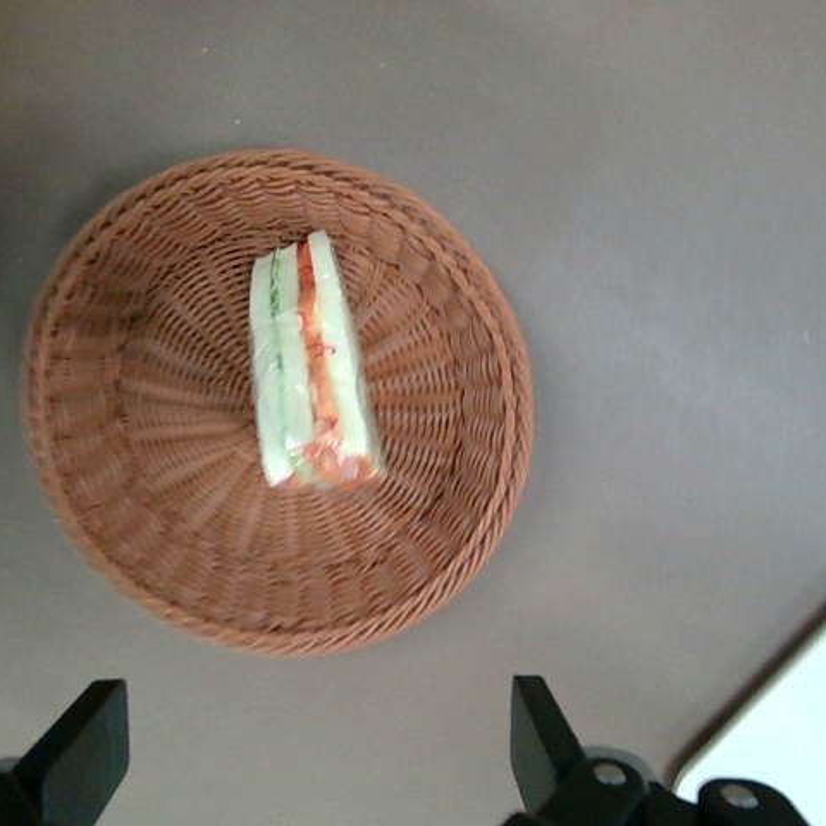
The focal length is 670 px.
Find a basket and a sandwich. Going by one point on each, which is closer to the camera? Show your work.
Basket: pixel (148, 515), depth ≈ 42.7 cm
Sandwich: pixel (308, 370), depth ≈ 32.3 cm
Comparison: 32.3 < 42.7
Closer: sandwich
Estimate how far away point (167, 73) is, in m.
0.385
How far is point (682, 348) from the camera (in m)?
0.415
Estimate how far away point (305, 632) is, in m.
0.408
